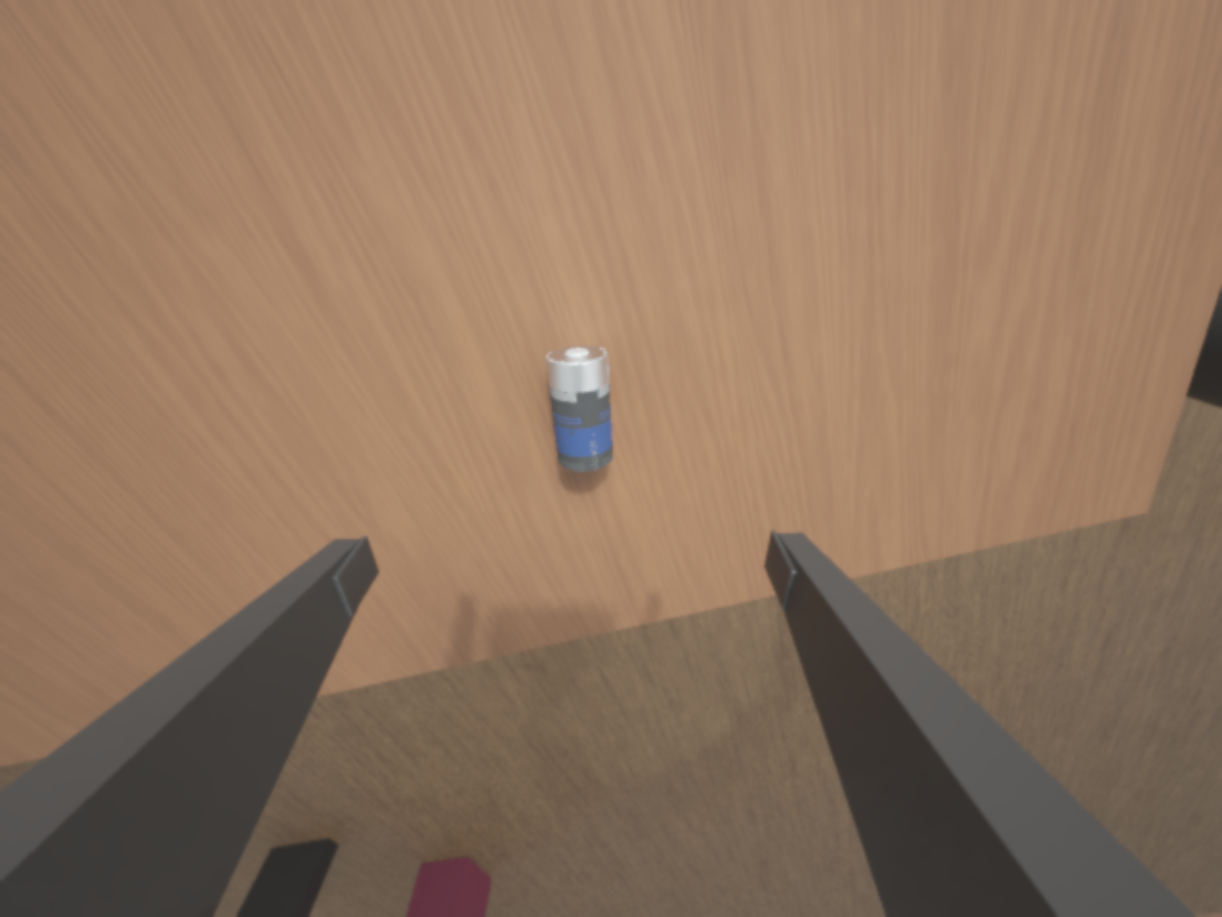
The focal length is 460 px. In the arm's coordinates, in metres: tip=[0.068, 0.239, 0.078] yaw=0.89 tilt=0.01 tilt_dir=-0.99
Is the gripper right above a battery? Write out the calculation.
Battery: at (581, 407)
Going straight down, the gripper lands at: (586, 406)
Offset right in the image ≈ -0.001 m
Offset up in the image ≈ 0.000 m
Image right, in the arm's axes = (cos(yaw), sin(yaw)) = (cos(0.89), sin(0.89)) = (0.629, 0.777)
Image up, in the arm's axes = (-sin(yaw), cos(yaw)) = (-0.777, 0.629)
Move = offset right × image right + offset up × image up = -0.001 × (0.629, 0.777) + 0.000 × (-0.777, 0.629) = (-0.001, -0.001) m
New position = tip + move = (0.068, 0.239) + (-0.001, -0.001) = (0.067, 0.238) m
Length of the move = √((-0.001)² + (-0.001)²) = 0.001 m
Lined up (within 0.02 m)? 0.001 < 0.02, so yes
